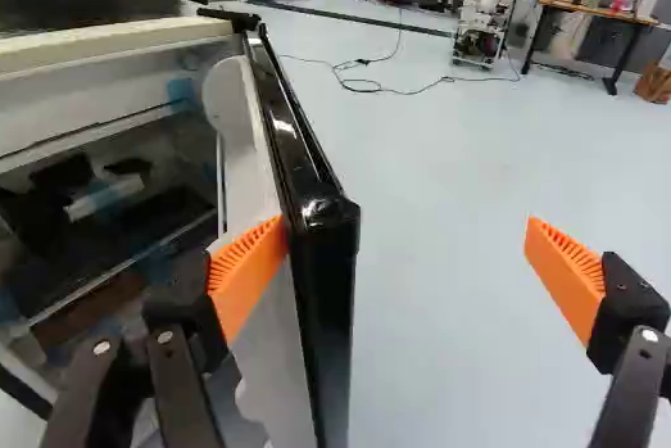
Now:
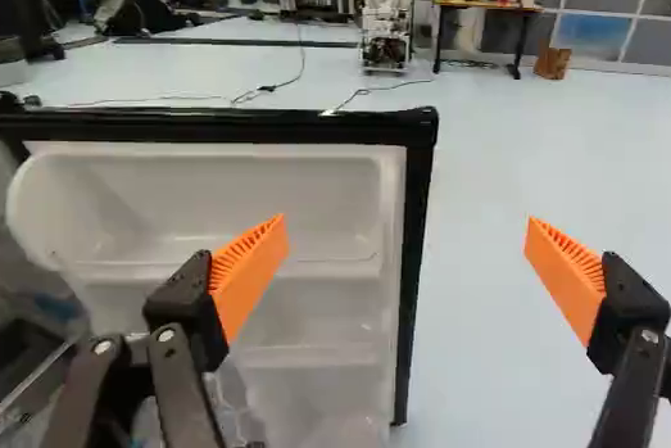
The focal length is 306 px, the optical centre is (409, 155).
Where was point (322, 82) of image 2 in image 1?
[411, 64]
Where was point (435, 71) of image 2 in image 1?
[523, 71]
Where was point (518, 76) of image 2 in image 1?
[614, 92]
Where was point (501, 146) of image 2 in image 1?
[577, 157]
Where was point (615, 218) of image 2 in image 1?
out of view
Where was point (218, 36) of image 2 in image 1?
[328, 9]
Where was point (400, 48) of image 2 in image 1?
[493, 43]
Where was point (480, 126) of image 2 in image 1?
[560, 133]
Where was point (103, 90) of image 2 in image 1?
hidden
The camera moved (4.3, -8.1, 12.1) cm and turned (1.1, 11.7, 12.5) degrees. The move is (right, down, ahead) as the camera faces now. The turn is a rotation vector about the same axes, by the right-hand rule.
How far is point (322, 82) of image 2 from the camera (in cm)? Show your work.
Match in image 1: (411, 64)
Lens distortion: small
Corrected for the turn = (411, 64) rotated by (-1.1, -11.7, -12.5) degrees = (329, 77)
Shift in x = 329 - 322 = 7 px, too small to triangulate
Depth by eye: about 295.7 cm
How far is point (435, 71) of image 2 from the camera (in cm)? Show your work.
Match in image 1: (523, 71)
Lens distortion: small
Corrected for the turn = (523, 71) rotated by (-1.1, -11.7, -12.5) degrees = (437, 66)
Shift in y = 66 - 71 = -5 px, too small to triangulate
Depth by eye: about 346.0 cm
